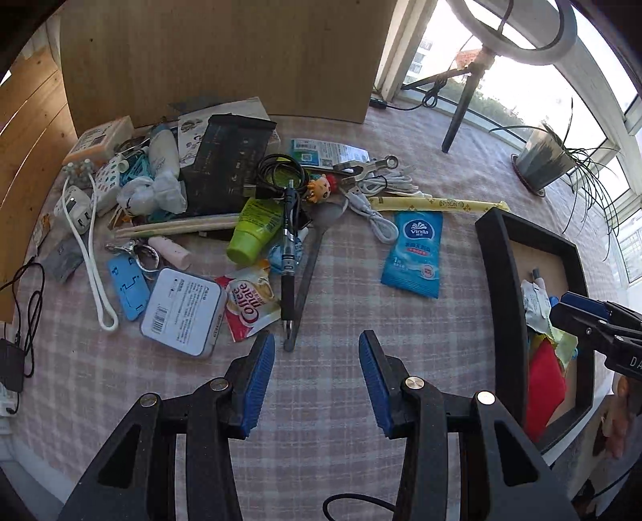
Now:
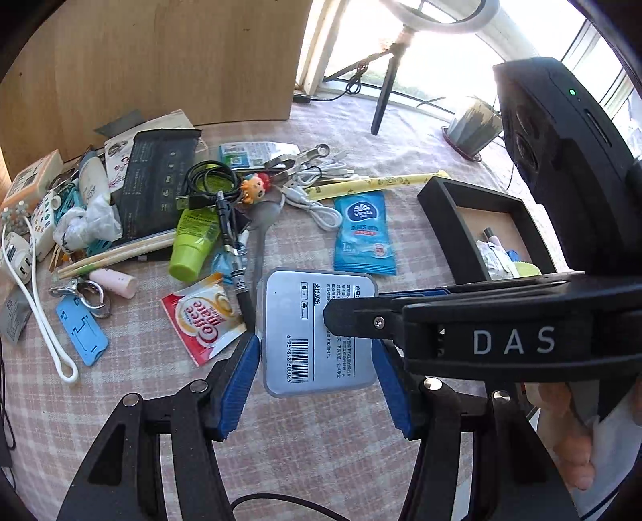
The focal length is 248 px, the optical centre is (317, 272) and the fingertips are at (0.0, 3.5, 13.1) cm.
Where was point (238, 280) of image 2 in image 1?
[286, 263]
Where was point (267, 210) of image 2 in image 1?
[329, 211]
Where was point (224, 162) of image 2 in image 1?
[295, 158]
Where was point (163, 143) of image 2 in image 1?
[238, 129]
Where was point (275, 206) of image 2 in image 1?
[337, 210]
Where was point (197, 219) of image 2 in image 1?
[261, 208]
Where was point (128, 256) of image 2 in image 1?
[189, 230]
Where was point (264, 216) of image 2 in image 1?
[325, 217]
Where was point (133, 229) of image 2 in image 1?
[197, 207]
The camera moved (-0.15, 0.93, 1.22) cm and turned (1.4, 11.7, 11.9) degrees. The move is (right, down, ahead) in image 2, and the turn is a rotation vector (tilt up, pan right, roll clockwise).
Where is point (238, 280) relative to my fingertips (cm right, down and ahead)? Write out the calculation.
In image 1: (286, 263)
Lens distortion: too large to triangulate
Estimated depth ≈ 18.8 cm
Right of the camera ≈ -6.2 cm
Down from the camera ≈ 0.7 cm
Offset = (right, down, depth) - fingertips = (-6.2, 0.7, 18.8) - (0.0, 3.5, 13.1) = (-6.2, -2.8, 5.7) cm
If I closed now, would that point be between the fingertips? no
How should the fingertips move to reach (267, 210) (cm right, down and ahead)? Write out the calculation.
In image 1: (329, 211)
Lens distortion: too large to triangulate
Estimated depth ≈ 24.3 cm
Right of the camera ≈ -5.0 cm
Down from the camera ≈ -6.3 cm
Offset = (right, down, depth) - fingertips = (-5.0, -6.3, 24.3) - (0.0, 3.5, 13.1) = (-5.0, -9.8, 11.2) cm
If I closed now, would that point be between the fingertips? no
